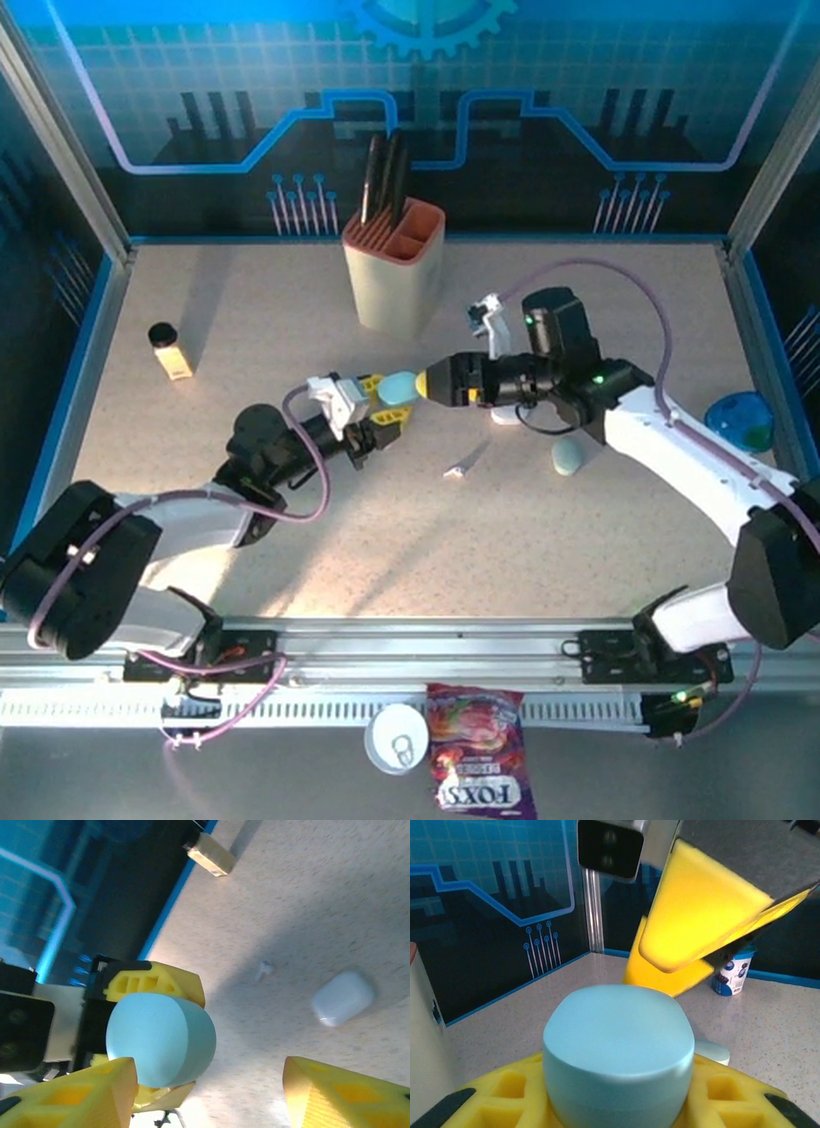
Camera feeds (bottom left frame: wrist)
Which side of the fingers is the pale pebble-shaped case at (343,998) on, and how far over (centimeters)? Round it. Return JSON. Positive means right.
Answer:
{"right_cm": 14}
